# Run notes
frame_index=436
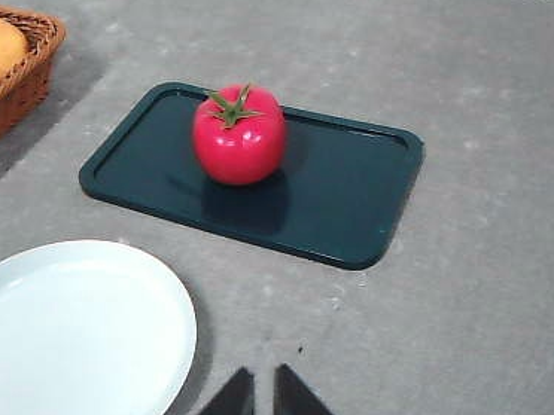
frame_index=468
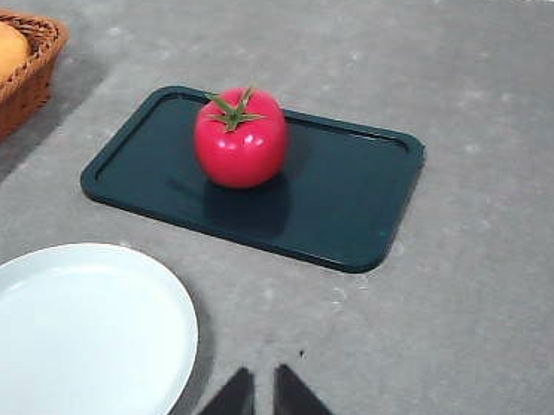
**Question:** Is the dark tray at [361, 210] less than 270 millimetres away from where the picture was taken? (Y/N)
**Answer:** N

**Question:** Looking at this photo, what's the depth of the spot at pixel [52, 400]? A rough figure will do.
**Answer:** Maybe 423 millimetres.

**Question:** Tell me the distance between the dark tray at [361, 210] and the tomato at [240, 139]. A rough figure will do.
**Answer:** Somewhere around 111 millimetres.

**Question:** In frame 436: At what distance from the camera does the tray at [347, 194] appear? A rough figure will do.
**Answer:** Roughly 544 millimetres from the viewpoint.

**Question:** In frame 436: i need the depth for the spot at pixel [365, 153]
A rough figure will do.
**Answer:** About 579 millimetres.

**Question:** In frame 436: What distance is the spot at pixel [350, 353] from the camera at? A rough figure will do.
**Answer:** Depth: 444 millimetres.

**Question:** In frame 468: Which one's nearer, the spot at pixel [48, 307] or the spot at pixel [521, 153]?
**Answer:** The spot at pixel [48, 307] is in front.

